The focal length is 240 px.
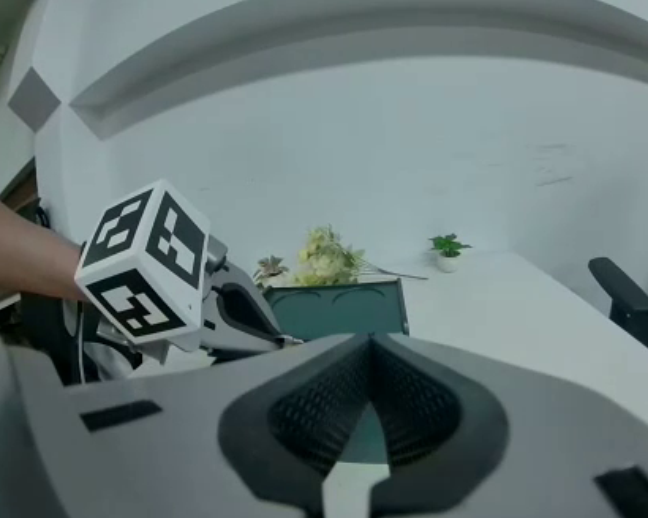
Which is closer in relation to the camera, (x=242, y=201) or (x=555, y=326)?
(x=555, y=326)

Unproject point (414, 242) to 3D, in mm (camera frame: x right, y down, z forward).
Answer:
(250, -42, 629)

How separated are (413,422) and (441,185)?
61.1 centimetres

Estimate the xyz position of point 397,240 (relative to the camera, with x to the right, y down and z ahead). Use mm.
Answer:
(202, -48, 639)

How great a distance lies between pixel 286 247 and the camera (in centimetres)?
72.3

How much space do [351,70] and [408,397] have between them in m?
0.698

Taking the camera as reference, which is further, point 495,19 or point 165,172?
point 165,172

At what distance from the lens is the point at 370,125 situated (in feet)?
1.812

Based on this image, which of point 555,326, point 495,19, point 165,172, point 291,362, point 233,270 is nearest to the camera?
point 291,362

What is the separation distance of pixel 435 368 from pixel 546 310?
0.423 metres

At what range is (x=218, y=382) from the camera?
0.077 metres

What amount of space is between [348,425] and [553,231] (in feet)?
2.645

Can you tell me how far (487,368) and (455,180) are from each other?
1.997ft

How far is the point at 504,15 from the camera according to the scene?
1.091ft

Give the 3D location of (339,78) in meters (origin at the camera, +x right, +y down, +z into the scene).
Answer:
(0.021, -0.476, 0.528)

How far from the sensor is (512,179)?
0.501m

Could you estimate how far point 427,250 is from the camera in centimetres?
62.8

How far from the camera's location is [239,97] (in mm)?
608

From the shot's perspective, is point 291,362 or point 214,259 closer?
point 291,362

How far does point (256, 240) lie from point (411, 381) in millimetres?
708

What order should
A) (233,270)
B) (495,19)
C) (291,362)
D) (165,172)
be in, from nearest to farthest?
(291,362)
(233,270)
(495,19)
(165,172)

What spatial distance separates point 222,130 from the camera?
0.653 meters

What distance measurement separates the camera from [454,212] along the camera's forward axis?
0.575 meters
